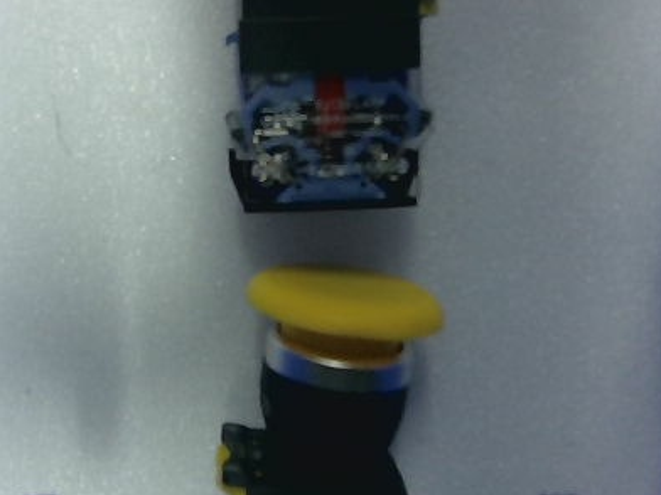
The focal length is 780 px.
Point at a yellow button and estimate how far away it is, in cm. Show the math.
Location: (349, 303)
Edges: (247, 293), (442, 312)
Span in the image = sqrt((442 - 247)^2 + (312 - 293)^2) = 196 px
Physical span ≈ 3.9 cm
Distance from the camera = focal length * physical span / span in the image = 780 * 3.9 / 196 = 15.5 cm
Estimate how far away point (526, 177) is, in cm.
17.6
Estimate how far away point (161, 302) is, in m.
0.18
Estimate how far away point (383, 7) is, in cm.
13.8
